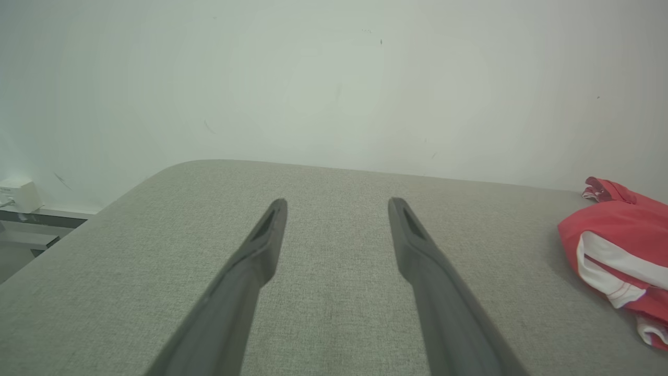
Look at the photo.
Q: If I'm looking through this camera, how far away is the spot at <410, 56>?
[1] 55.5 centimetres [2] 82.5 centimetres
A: [1] 55.5 centimetres
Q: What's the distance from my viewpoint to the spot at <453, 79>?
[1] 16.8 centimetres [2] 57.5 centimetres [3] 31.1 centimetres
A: [2] 57.5 centimetres
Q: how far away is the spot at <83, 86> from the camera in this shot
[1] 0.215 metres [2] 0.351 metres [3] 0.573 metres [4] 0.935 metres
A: [3] 0.573 metres
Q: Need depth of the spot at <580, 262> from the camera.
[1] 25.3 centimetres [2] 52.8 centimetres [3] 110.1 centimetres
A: [1] 25.3 centimetres
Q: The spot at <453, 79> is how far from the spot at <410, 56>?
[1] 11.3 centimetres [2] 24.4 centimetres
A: [1] 11.3 centimetres
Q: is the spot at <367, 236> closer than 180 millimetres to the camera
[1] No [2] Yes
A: [1] No
